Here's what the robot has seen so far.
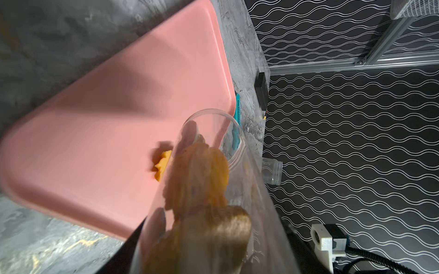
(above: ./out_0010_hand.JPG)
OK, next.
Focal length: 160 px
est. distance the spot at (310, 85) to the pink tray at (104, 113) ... 0.884 meters.
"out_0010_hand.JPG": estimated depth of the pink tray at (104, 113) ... 0.131 meters.
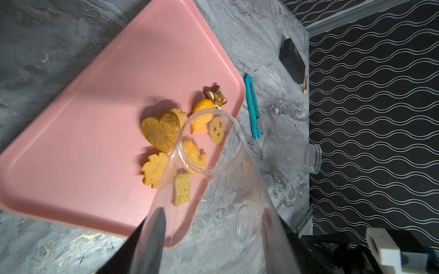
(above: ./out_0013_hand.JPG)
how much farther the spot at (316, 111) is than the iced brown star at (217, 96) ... 0.433 meters.
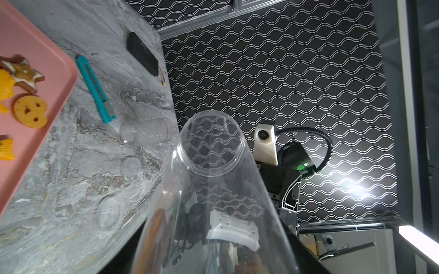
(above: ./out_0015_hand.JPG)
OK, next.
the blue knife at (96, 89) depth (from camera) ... 0.344 meters.
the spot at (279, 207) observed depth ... 0.268 meters.
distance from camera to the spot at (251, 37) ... 0.723 meters.
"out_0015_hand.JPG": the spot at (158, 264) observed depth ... 0.094 meters.
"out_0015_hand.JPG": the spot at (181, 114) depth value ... 0.821 meters.
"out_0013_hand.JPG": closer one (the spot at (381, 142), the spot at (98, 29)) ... The spot at (98, 29).
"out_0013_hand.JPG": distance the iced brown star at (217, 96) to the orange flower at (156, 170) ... 0.148 meters.
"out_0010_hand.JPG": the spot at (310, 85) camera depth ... 0.779 meters.
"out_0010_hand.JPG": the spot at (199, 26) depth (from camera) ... 0.235 meters.
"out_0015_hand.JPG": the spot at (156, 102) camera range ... 0.608 meters.
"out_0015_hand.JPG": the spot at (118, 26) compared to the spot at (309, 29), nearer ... The spot at (118, 26).
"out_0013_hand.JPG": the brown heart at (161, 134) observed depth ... 0.201 meters.
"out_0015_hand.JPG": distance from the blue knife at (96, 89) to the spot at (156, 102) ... 0.268 meters.
